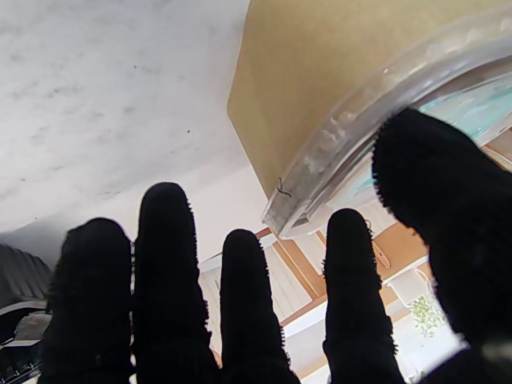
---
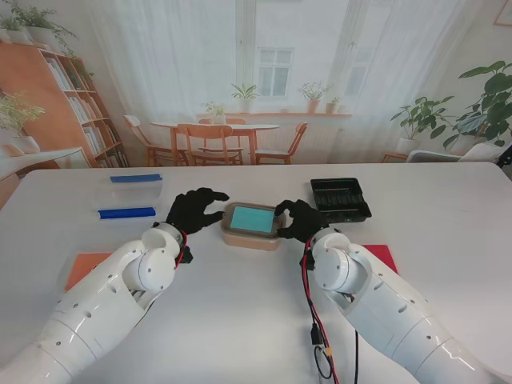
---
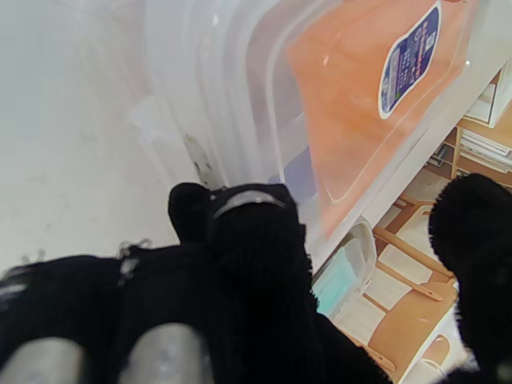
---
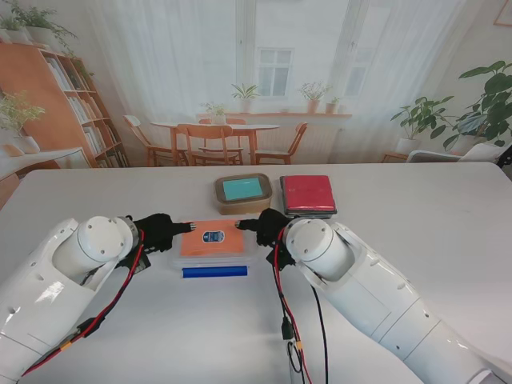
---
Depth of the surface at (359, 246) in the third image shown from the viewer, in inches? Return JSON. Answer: {"value_in": 11.2}
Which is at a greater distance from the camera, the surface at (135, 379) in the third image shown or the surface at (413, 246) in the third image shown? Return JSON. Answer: {"value": "surface at (413, 246) in the third image shown"}
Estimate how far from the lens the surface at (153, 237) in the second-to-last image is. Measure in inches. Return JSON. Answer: {"value_in": 8.2}
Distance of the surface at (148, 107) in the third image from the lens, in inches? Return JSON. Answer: {"value_in": 6.6}
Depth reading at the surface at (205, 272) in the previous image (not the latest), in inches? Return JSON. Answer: {"value_in": 3.1}
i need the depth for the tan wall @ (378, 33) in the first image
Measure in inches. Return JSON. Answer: {"value_in": 3.6}
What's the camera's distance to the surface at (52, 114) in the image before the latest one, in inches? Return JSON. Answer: {"value_in": 5.6}
